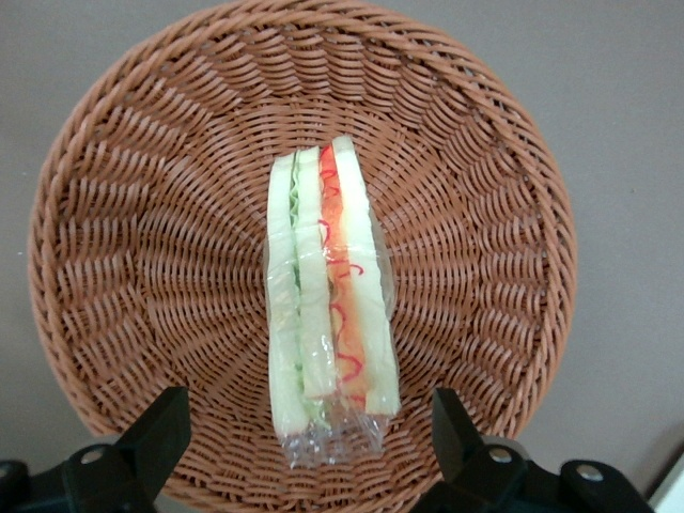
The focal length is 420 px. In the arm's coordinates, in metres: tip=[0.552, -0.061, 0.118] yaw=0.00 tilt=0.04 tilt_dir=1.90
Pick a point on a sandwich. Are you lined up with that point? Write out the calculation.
Sandwich: at (326, 290)
Spot straight below the gripper: (314, 394)
Error right in the picture ≈ 0.005 m
Error up in the picture ≈ 0.041 m
Picture right, in the arm's axes = (cos(yaw), sin(yaw)) = (cos(0.00), sin(0.00)) = (1.000, 0.000)
Picture up, in the arm's axes = (-sin(yaw), cos(yaw)) = (0.000, 1.000)
Move = error right × picture right + error up × picture up = 0.005 × (1.000, 0.000) + 0.041 × (0.000, 1.000) = (0.005, 0.041) m
Goal = tip + move = (0.552, -0.061) + (0.005, 0.041) = (0.557, -0.020) m
Distance to move = √(0.005² + 0.041²) = 0.041 m
Lined up (within 0.02 m)? 0.041 ≥ 0.02, so no
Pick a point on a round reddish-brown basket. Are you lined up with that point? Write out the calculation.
Round reddish-brown basket: at (129, 236)
Spot straight below the gripper: (314, 394)
Error right in the picture ≈ -0.122 m
Error up in the picture ≈ 0.057 m
Picture right, in the arm's axes = (cos(yaw), sin(yaw)) = (cos(0.00), sin(0.00)) = (1.000, 0.000)
Picture up, in the arm's axes = (-sin(yaw), cos(yaw)) = (0.000, 1.000)
Move = error right × picture right + error up × picture up = -0.122 × (1.000, 0.000) + 0.057 × (0.000, 1.000) = (-0.122, 0.057) m
Goal = tip + move = (0.552, -0.061) + (-0.122, 0.057) = (0.430, -0.004) m
Distance to move = √((-0.122)² + 0.057²) = 0.135 m
Lined up (within 0.02 m)? 0.135 ≥ 0.02, so no
